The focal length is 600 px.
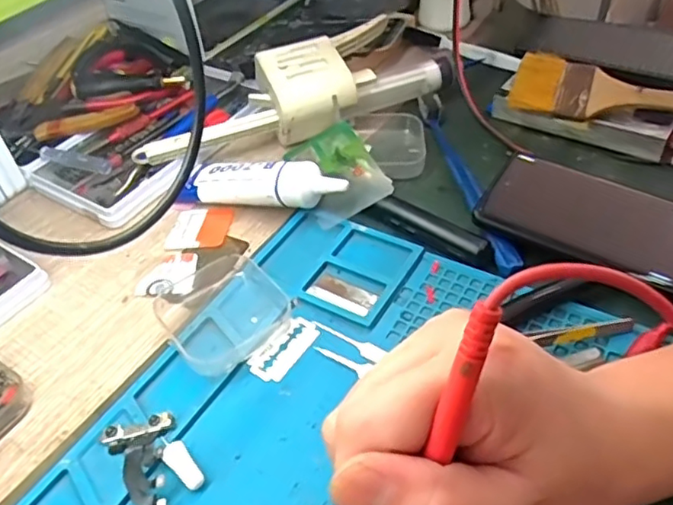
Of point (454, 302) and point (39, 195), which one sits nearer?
point (454, 302)

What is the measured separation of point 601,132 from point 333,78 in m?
0.193

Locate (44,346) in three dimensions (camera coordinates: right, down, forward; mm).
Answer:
(-167, 54, 343)

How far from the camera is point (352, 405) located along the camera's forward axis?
0.176 metres

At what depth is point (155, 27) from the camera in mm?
531

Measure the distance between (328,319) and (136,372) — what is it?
108 millimetres

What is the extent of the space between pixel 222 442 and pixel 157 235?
6.69 inches

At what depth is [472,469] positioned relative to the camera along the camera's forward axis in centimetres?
16.9

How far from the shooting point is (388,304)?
33.9cm

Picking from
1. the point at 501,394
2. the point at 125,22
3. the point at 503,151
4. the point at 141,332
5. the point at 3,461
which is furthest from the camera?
the point at 125,22

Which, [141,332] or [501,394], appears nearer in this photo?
[501,394]

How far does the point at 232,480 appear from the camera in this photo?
0.898ft

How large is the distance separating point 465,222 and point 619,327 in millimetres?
107

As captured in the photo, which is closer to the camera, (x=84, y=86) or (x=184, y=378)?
(x=184, y=378)

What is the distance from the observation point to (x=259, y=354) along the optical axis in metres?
0.322

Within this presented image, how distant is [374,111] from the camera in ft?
1.521

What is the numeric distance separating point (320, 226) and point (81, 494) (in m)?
0.201

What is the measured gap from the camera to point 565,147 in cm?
44.1

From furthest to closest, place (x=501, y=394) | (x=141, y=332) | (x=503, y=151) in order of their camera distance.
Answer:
1. (x=503, y=151)
2. (x=141, y=332)
3. (x=501, y=394)

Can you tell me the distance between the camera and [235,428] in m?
0.292

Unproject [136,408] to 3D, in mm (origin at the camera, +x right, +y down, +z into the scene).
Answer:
(-100, 78, 299)

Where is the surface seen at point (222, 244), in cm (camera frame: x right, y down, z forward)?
(-7.4, -0.5, 39.0)

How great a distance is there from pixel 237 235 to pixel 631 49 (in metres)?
0.387
